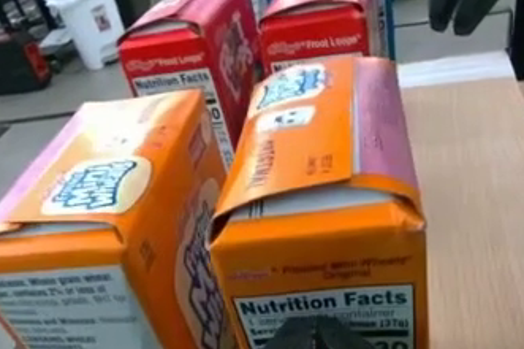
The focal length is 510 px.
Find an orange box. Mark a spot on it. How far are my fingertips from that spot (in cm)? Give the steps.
Where the fingertips would meet: pixel (313, 338), depth ≈ 11.0 cm
Orange box: pixel (318, 243), depth ≈ 9.3 cm
Forward = object depth - fingertip depth = 9.3 - 11.0 = -1.7 cm
Right of the fingertips ≈ 0.0 cm
Down from the fingertips ≈ -2.0 cm
Straight-line distance = √(forward² + right² + down²) = √((-1.7)² + 0.0² + (-2.0)²) = 2.6 cm
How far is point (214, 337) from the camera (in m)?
0.14
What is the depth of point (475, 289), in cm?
22.9
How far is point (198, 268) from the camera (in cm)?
13.6
